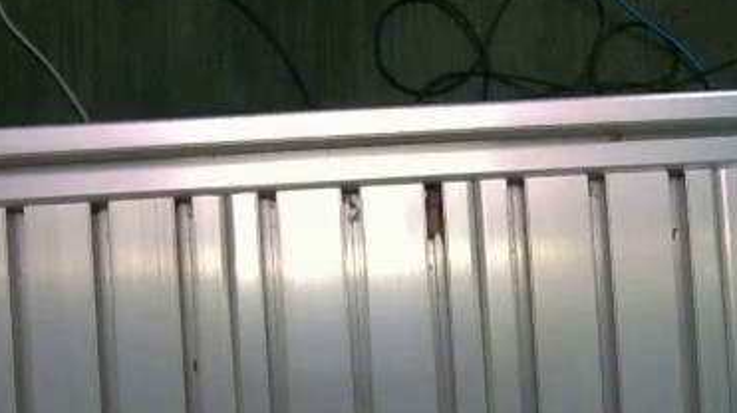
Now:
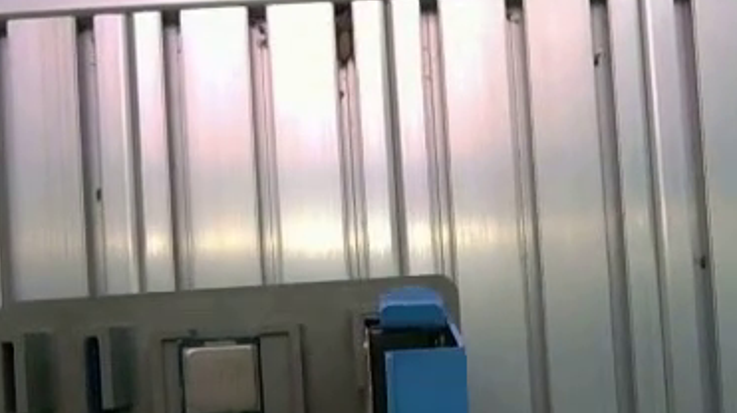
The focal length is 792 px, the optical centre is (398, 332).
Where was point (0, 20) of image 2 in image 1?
[101, 200]
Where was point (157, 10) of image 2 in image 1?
[254, 191]
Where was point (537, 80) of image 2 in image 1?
[618, 256]
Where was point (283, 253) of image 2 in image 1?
out of view
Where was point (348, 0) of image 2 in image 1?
[438, 181]
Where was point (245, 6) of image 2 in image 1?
[339, 187]
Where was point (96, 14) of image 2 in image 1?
[194, 195]
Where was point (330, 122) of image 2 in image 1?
[421, 295]
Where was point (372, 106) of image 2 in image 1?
[461, 279]
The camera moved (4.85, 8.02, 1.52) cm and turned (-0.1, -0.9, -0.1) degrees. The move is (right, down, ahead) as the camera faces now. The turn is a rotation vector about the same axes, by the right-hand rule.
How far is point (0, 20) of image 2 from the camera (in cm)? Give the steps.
Match in image 1: (101, 200)
Lens distortion: small
With the camera's turn undone = (101, 200) rotated by (0.1, 0.9, 0.1) degrees = (115, 199)
Disparity in y = 199 - 20 = 179 px
Pixels from centre = 199 - 332 = -133 px
Depth = (focal length * move down - pixels from centre * move ahead) / disparity = (792 * 8.02 - (-133) * 1.52) / 179 = (6351.84 - (-202.16)) / 179 = 6554 / 179 = 36.6 cm
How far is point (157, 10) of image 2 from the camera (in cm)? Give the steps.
Match in image 1: (254, 191)
Lens distortion: small
With the camera's turn undone = (254, 191) rotated by (0.1, 0.9, 0.1) degrees = (267, 190)
Disparity in y = 190 - 10 = 180 px
Pixels from centre = 190 - 332 = -142 px
Depth = (focal length * move down - pixels from centre * move ahead) / disparity = (792 * 8.02 - (-142) * 1.52) / 180 = (6351.84 - (-215.84)) / 180 = 6567.68 / 180 = 36.5 cm
